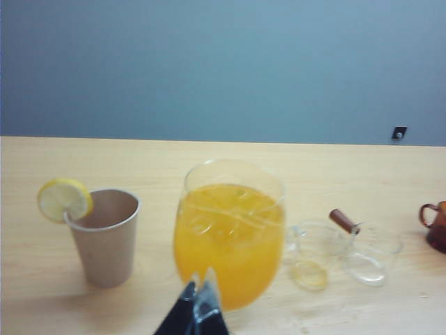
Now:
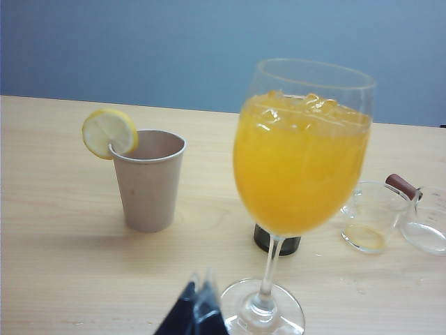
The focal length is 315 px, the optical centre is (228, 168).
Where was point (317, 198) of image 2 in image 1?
[243, 289]
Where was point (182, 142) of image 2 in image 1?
[137, 202]
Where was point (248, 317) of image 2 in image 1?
out of view
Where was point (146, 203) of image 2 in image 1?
[104, 264]
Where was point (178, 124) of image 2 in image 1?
[139, 159]
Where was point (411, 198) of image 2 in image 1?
[350, 233]
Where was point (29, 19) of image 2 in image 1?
out of view
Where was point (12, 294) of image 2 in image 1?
out of view
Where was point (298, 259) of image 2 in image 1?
hidden
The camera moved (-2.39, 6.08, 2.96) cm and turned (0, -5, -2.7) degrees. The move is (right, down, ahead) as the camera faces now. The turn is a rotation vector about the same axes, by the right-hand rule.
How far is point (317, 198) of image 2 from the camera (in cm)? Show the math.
In image 1: (243, 289)
Lens distortion: small
Corrected for the turn = (243, 289) rotated by (0, 5, 2.7) degrees = (265, 291)
Shift in y = 291 - 198 = 93 px
Pixels from centre = 291 - 168 = 123 px
Depth = (focal length * move down - pixels from centre * move ahead) / shift = (315 * 6.08 - 123 * 2.96) / 93 = (1915.2 - 364.08) / 93 = 1551.12 / 93 = 16.7 cm
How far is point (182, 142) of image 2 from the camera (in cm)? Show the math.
In image 1: (137, 202)
Lens distortion: small
Corrected for the turn = (137, 202) rotated by (0, 5, 2.7) degrees = (165, 198)
Shift in y = 198 - 142 = 56 px
Pixels from centre = 198 - 168 = 30 px
Depth = (focal length * move down - pixels from centre * move ahead) / shift = (315 * 6.08 - 30 * 2.96) / 56 = (1915.2 - 88.8) / 56 = 1826.4 / 56 = 32.6 cm
